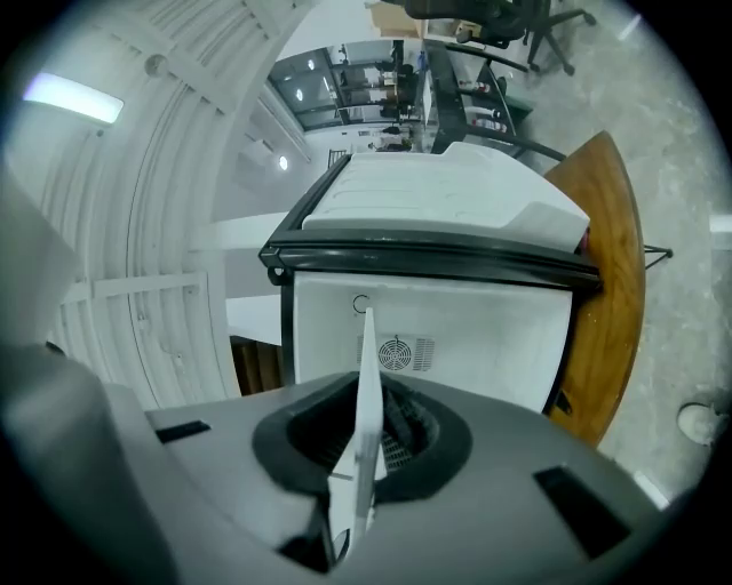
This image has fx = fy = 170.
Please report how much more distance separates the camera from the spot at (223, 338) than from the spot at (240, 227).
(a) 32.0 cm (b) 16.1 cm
a
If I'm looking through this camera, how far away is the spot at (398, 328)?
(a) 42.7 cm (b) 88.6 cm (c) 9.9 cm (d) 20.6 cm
a
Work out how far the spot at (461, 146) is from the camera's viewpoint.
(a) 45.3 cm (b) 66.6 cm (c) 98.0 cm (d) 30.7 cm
d
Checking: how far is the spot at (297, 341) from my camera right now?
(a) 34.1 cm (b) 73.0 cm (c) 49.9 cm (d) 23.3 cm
d
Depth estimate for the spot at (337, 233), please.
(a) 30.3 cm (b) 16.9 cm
b
